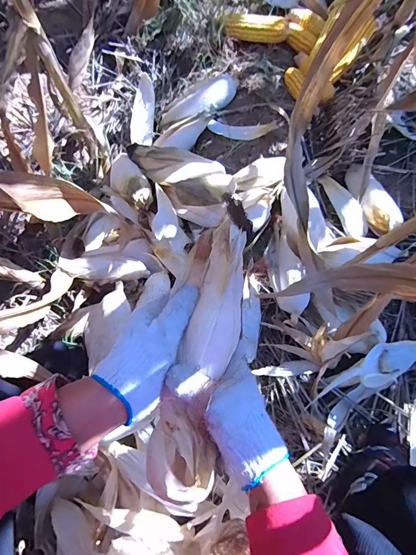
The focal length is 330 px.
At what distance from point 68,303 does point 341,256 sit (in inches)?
23.34

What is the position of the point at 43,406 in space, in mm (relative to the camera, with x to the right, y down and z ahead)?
(-131, 102, 262)

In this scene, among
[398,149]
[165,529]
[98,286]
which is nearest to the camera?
[165,529]

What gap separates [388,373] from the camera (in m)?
0.682

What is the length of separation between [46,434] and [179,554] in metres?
0.469

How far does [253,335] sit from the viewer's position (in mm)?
682

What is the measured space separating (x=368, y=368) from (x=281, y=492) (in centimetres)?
47.1

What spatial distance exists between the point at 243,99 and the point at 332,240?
0.413 metres

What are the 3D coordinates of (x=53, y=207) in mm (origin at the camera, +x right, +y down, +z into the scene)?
(-264, -120, 567)

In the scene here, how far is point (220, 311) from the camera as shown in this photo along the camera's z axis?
307 millimetres

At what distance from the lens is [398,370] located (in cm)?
68.8

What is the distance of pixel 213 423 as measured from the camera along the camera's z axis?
11.69 inches

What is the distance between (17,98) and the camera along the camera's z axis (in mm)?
843

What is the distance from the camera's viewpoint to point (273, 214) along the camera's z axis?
75.7 centimetres

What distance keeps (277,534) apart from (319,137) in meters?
0.815

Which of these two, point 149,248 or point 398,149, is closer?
point 149,248

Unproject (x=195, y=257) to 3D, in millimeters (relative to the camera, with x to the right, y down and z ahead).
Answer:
(-12, -20, 329)

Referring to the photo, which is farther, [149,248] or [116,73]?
[116,73]

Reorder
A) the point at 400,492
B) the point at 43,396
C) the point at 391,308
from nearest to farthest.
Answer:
the point at 43,396
the point at 400,492
the point at 391,308

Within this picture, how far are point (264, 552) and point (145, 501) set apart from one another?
1.393ft

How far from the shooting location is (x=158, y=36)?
0.892 m

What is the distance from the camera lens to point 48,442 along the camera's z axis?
254 mm
